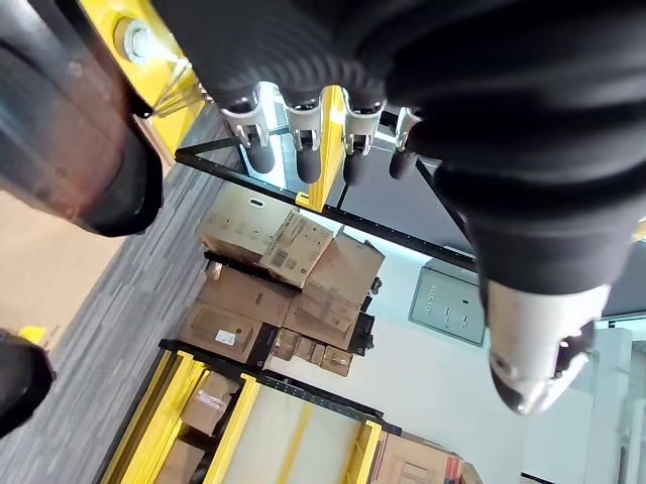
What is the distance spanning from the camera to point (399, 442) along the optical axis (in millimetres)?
1772

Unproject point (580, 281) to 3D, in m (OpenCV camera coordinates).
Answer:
(0.060, 0.005, 0.075)

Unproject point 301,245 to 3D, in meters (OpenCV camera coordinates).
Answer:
(-0.148, -0.079, 1.651)

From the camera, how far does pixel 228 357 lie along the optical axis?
185.7 cm

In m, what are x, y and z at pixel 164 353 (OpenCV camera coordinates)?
(-0.952, 0.537, 1.813)

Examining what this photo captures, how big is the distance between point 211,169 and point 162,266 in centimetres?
74.1

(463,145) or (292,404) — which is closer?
(463,145)

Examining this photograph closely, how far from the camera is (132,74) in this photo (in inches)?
29.16

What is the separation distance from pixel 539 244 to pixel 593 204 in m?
0.012

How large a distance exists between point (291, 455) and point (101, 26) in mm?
2245

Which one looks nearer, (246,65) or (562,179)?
(562,179)

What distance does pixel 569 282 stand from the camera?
7.5 cm

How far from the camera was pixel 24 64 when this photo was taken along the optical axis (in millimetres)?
236

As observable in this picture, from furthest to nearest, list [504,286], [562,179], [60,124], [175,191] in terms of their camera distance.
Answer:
[175,191], [60,124], [504,286], [562,179]

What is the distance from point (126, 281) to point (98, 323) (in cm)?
18.5

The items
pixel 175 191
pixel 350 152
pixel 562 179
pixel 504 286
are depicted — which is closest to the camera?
pixel 562 179

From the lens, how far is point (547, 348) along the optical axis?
0.095m

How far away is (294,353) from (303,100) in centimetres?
202.7

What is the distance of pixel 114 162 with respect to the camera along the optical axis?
341 mm

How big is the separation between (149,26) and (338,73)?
923 mm

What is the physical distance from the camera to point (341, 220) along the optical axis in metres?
0.979

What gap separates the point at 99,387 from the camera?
4.549 feet

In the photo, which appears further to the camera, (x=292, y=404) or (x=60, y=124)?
(x=292, y=404)
